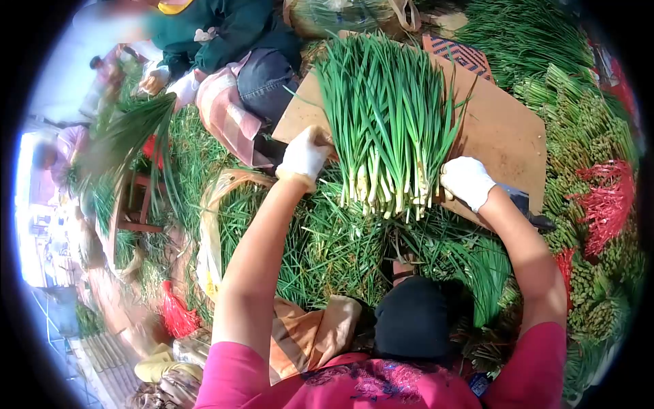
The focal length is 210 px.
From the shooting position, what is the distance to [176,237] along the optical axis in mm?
938

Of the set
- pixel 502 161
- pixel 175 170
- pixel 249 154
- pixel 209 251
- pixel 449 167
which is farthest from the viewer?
pixel 175 170

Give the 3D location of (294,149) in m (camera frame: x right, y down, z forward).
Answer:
(-0.071, -0.098, 0.353)

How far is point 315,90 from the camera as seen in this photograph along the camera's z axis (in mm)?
432

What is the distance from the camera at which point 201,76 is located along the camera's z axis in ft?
1.317

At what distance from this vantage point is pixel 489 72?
48.6cm

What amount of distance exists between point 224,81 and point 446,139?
20.65 inches

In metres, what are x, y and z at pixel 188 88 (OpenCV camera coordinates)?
(-0.398, -0.318, 0.399)

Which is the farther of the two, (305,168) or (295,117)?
(295,117)

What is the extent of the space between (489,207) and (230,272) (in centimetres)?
38.1

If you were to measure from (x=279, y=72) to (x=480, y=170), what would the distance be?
1.679 feet

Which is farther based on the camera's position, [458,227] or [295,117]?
[458,227]

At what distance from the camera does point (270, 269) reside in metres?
0.282

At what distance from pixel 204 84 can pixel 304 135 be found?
346 mm

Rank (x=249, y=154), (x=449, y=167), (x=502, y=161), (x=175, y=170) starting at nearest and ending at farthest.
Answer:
(x=449, y=167) < (x=502, y=161) < (x=249, y=154) < (x=175, y=170)

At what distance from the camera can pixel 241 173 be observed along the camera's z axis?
0.713 meters

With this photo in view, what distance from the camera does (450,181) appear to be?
323mm

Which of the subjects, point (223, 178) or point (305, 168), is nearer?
point (305, 168)

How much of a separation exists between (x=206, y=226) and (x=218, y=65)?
560mm

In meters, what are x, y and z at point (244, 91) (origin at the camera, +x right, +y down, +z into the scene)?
(-0.212, -0.268, 0.406)

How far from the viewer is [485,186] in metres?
0.263

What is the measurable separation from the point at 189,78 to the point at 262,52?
0.707 ft

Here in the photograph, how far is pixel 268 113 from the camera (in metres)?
0.442
